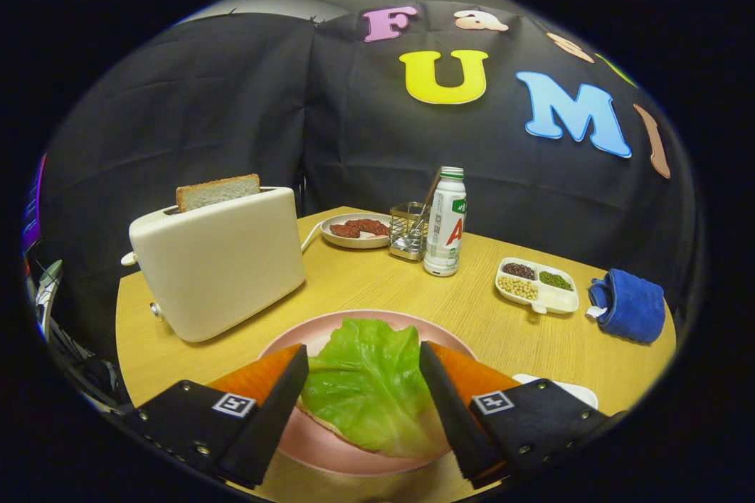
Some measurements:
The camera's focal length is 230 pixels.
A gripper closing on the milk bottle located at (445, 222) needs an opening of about 56 mm.
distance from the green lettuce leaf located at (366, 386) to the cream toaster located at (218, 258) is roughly 202 mm
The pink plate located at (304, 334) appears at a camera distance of 227 mm.
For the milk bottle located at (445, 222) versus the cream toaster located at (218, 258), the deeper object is the milk bottle.
